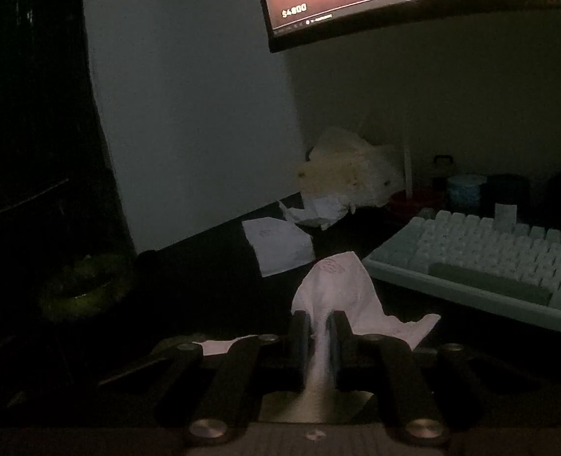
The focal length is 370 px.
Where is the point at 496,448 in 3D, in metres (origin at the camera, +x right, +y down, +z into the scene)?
(0.034, 0.035, 0.044)

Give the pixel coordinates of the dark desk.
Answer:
(201,278)

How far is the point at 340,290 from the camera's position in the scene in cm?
14.7

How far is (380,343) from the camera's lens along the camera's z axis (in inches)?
3.73

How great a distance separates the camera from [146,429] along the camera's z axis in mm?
54

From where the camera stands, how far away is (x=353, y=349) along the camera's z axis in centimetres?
9.7

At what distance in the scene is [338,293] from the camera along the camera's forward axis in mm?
145

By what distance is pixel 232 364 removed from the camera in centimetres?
8.3

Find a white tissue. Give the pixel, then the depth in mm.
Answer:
(344, 293), 147 mm

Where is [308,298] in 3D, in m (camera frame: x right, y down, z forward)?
(0.011, 0.028, 0.144)

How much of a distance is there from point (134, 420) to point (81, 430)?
11 millimetres

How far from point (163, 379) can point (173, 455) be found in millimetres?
26

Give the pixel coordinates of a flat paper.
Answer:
(277, 246)

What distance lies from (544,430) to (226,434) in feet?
0.183

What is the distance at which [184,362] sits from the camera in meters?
0.080

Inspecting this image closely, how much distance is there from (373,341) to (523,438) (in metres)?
0.055

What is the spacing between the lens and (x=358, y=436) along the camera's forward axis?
0.053 metres

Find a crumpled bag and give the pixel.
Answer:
(349, 172)

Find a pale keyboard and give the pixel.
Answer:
(532, 268)
